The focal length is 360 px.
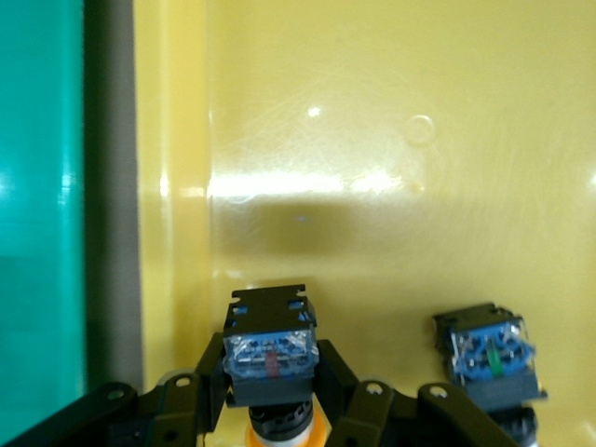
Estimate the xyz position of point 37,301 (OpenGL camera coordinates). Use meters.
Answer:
(-0.141, -0.041, -0.192)

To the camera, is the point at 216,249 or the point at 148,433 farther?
the point at 216,249

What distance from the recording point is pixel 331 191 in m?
0.185

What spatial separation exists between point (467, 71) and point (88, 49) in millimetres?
195

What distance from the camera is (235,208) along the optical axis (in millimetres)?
186

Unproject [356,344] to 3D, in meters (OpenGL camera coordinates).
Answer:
(0.029, -0.063, -0.190)

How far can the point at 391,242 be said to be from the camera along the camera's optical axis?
18.6cm

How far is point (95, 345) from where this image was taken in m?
0.192

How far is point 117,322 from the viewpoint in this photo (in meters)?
0.191

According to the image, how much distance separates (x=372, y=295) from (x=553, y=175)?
0.365 ft

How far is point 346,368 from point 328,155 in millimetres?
103

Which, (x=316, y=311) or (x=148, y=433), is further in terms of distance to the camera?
(x=316, y=311)

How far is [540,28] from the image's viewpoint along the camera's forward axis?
0.586ft

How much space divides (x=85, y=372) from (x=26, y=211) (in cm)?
9.0

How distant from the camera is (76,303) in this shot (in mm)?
170

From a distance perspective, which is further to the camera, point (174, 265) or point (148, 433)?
point (174, 265)

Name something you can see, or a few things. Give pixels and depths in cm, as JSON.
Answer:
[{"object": "yellow tray", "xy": [391, 140], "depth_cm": 18.3}]

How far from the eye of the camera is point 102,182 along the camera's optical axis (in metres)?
0.188
